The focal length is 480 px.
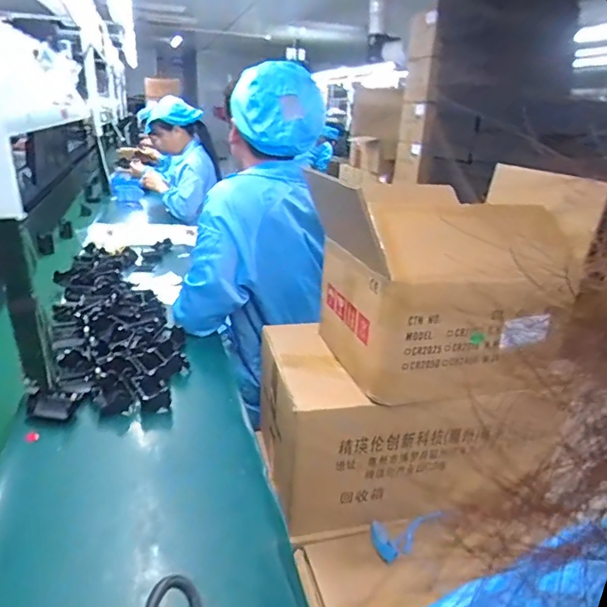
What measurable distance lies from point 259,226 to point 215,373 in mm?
325

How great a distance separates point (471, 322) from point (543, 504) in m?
0.40

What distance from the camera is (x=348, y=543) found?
0.81 m

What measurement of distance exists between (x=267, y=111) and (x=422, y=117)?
1.99m

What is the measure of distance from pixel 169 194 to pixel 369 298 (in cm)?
169.2

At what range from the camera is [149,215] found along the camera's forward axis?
2.24 meters

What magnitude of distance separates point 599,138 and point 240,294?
1.69 m

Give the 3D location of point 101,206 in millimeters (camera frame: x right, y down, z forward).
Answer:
(-1044, -502, 2457)

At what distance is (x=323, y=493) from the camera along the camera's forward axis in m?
0.83

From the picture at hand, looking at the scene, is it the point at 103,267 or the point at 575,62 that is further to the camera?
the point at 575,62

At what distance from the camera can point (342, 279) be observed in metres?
0.83

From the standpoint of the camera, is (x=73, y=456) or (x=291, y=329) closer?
(x=73, y=456)

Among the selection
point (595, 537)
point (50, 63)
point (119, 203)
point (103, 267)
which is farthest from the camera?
point (119, 203)

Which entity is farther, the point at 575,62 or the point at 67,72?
the point at 67,72

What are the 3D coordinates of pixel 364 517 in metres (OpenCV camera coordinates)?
(0.109, 0.383, 0.854)

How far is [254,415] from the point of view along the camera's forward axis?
48.89 inches

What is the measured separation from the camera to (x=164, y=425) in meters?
0.77

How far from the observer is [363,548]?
0.81 m

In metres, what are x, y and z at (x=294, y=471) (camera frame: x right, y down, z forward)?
(-0.015, 0.285, 0.808)

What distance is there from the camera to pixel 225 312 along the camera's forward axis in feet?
3.55

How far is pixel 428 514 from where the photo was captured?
0.88m

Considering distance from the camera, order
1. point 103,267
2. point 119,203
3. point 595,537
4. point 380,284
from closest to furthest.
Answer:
point 380,284 → point 595,537 → point 103,267 → point 119,203

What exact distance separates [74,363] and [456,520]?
0.76 meters
